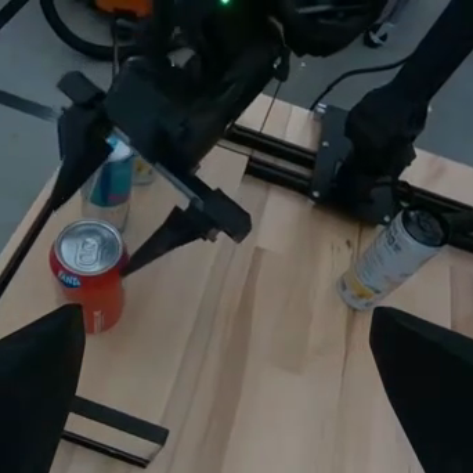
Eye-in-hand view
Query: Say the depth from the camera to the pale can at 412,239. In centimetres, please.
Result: Roughly 44.7 cm from the viewpoint.
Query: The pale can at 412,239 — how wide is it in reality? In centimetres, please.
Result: 5.2 cm wide.
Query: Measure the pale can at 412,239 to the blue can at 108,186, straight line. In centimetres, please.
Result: Straight line: 30.7 cm.
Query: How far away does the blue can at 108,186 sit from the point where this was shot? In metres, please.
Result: Roughly 0.435 m.
